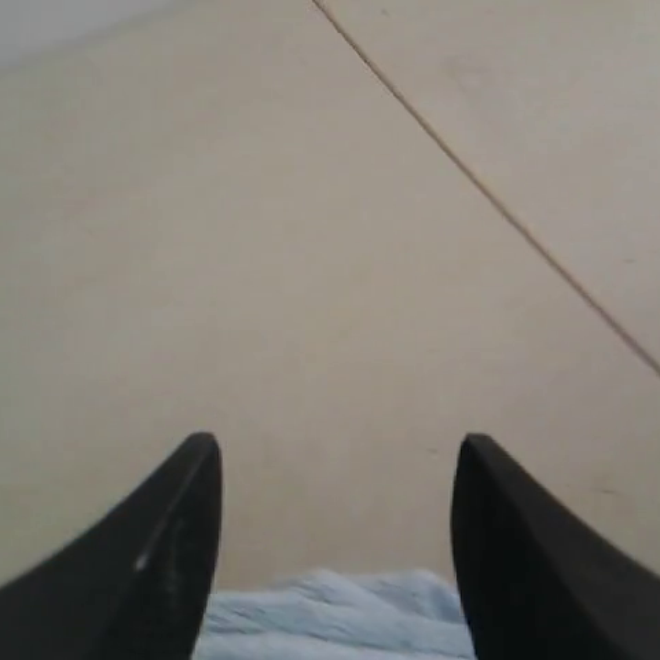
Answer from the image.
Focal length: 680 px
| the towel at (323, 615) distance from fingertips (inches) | 8 |
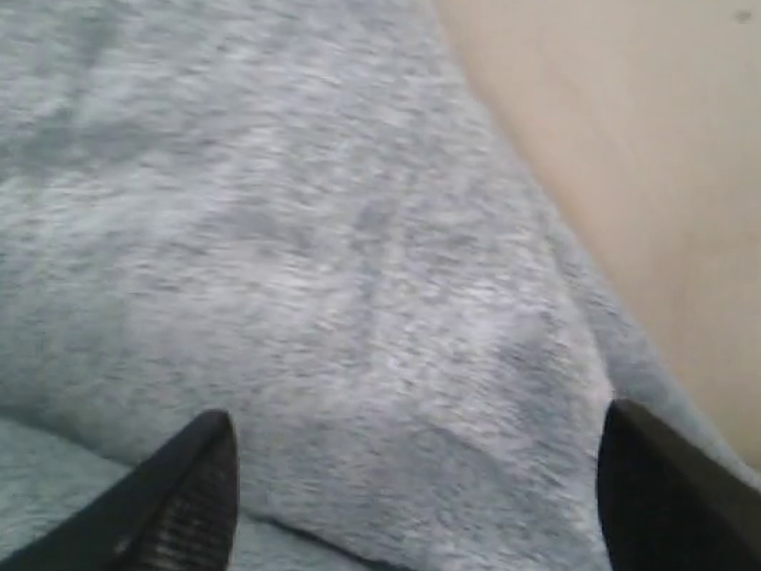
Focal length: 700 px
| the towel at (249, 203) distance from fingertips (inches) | 3 |
